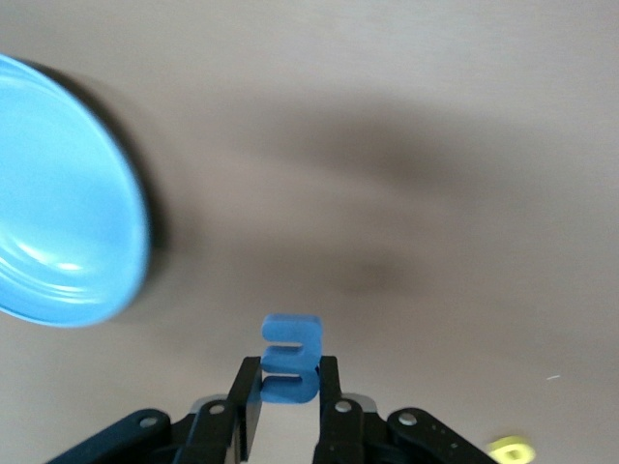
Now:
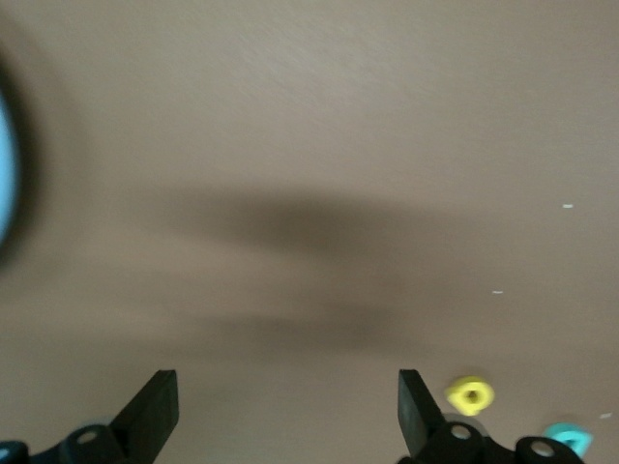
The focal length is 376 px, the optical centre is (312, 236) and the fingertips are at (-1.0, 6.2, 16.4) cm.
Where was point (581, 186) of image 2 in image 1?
out of view
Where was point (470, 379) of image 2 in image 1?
[514, 440]
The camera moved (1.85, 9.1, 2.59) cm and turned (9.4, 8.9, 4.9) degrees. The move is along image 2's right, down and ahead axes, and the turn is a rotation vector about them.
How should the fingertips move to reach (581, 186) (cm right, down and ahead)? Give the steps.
Match in image 1: out of view, so can't triangulate
Depth by eye ≈ 22.9 cm
Right of the camera ≈ 16.6 cm
Down from the camera ≈ -3.1 cm
Offset = (right, down, depth) − fingertips = (16.6, -3.1, 22.9) − (-1.0, 6.2, 16.4) = (17.6, -9.3, 6.5) cm
Between the fingers? no
